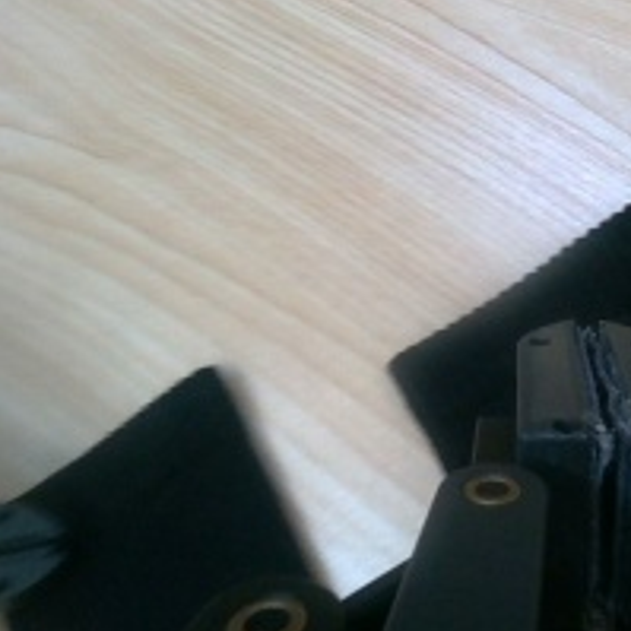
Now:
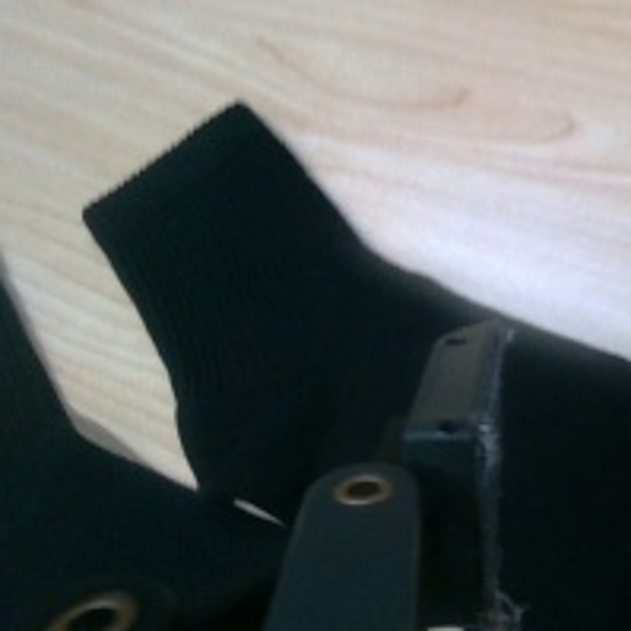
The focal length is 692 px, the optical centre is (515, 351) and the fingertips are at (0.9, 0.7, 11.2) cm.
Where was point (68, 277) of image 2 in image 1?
[340, 436]
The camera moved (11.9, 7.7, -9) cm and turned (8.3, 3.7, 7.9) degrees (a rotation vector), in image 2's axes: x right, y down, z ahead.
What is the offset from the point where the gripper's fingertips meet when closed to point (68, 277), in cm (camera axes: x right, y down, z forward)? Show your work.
In image 1: (340, 436)
Lens distortion: small
Corrected for the turn = (340, 436) rotated by (-8.3, -3.7, -7.9) degrees = (306, 571)
Shift in y = 571 - 277 = 294 px
Pixels from centre = 571 - 351 = 220 px
Depth = (focal length * move down - pixels from centre * move ahead) / shift = (692 * 7.7 - 220 * (-9)) / 294 = (5328.4 - (-1980)) / 294 = 7308.4 / 294 = 24.9 cm
Right of the camera ≈ -16.3 cm
Down from the camera ≈ -2.7 cm
Offset = (right, down, depth) - fingertips = (-16.3, -2.7, 24.9) - (0.9, 0.7, 11.2) = (-17.2, -3.4, 13.7) cm
Would closing now pinch that exact spot? no
